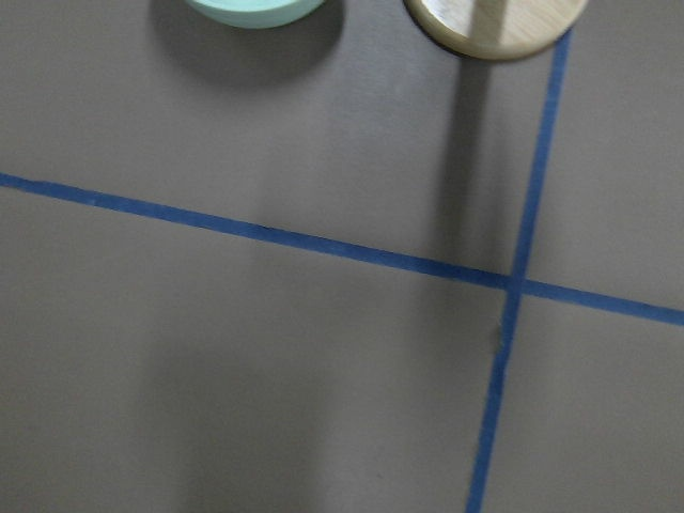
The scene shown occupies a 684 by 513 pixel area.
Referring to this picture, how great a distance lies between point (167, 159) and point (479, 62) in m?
0.213

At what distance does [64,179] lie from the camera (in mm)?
321

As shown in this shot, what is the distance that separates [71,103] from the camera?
1.063 ft

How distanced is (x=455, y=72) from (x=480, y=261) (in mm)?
125

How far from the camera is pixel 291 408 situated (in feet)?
1.016

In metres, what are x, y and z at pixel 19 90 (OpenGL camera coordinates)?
(-0.214, 0.109, -0.325)

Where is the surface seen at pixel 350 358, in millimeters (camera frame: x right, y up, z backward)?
(5, -66, -311)

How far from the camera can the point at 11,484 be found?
31.1cm

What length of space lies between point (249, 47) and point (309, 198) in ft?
0.354

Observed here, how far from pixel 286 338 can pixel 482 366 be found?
124mm

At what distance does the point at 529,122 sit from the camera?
319 millimetres

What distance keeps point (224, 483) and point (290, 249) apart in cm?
15.2

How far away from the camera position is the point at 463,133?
0.319m

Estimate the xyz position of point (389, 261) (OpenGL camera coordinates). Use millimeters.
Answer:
(30, -4, -314)

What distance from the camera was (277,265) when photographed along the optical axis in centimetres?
31.5

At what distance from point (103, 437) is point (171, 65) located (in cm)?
24.4

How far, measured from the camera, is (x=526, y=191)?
316mm

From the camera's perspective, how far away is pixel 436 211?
0.316m
